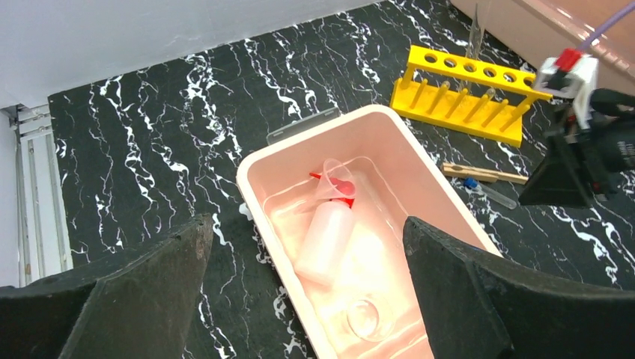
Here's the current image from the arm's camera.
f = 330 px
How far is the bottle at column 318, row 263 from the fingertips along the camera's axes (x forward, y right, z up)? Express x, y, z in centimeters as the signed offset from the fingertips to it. (26.2, 1.1, -8.5)
